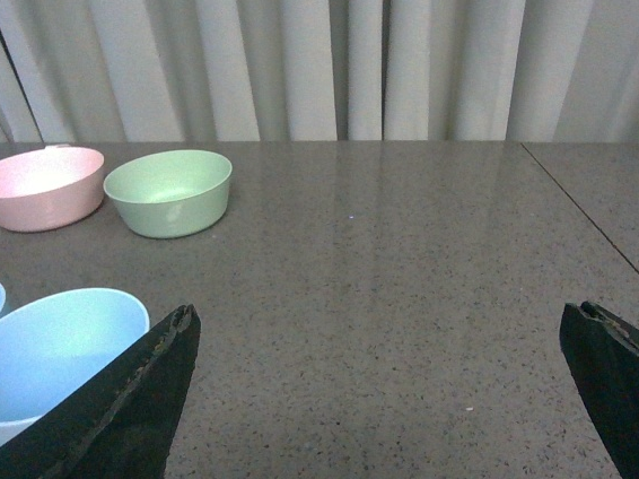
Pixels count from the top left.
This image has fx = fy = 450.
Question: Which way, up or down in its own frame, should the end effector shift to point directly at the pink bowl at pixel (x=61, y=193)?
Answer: down

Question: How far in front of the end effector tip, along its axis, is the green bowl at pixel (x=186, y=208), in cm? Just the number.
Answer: 26.9

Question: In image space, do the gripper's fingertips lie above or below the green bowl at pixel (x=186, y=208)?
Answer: below

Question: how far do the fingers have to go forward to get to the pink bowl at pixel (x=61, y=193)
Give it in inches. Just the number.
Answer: 11.4

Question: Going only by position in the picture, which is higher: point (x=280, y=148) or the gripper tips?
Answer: point (x=280, y=148)

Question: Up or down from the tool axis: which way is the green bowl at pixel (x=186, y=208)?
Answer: down

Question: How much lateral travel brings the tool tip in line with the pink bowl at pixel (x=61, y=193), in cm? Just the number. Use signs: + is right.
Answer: -25.9

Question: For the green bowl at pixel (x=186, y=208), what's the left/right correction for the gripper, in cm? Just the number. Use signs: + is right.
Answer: -13.6

